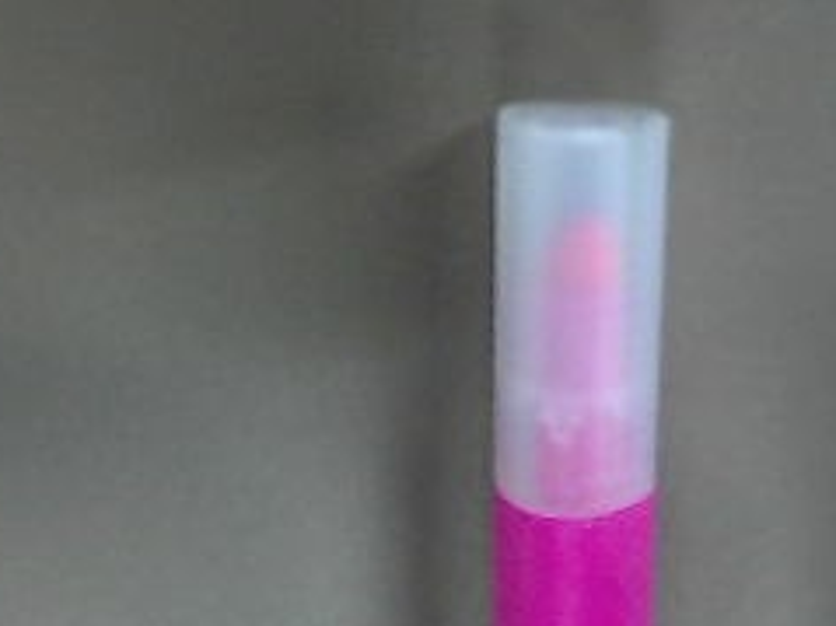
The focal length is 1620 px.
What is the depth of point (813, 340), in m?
0.159
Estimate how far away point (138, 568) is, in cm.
16.5
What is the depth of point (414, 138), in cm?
15.5
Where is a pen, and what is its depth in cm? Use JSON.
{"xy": [582, 166], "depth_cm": 14.9}
